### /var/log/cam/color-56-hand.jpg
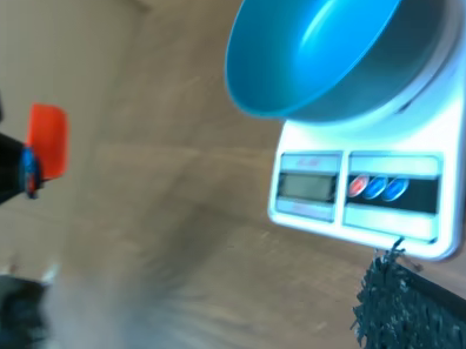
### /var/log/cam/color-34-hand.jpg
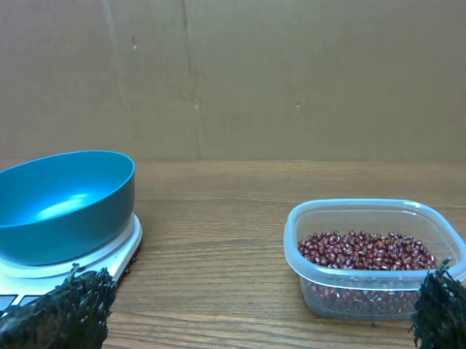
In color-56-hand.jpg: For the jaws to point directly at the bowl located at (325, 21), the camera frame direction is up.
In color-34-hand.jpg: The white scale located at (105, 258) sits 31 cm from the gripper's fingertips.
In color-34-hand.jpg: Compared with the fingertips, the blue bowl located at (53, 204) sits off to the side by 28 cm left.
